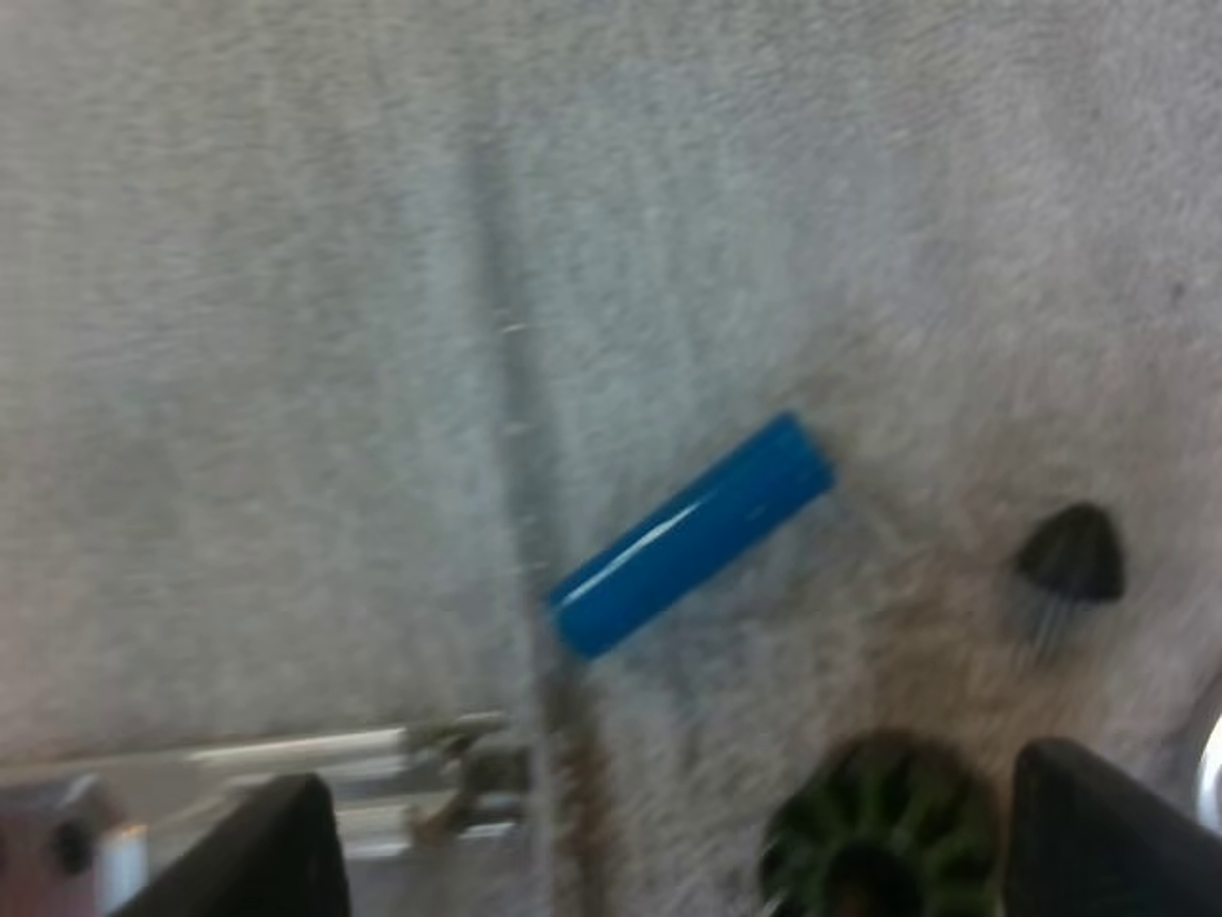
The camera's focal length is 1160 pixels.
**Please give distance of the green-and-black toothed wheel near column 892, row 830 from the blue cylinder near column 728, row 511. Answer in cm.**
approx 7.0 centimeters

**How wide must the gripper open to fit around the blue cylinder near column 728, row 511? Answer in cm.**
Something like 1.7 centimeters.

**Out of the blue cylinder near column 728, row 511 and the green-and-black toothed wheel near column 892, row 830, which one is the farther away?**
The more distant is the blue cylinder.

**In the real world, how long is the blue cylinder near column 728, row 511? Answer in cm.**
around 6.6 centimeters

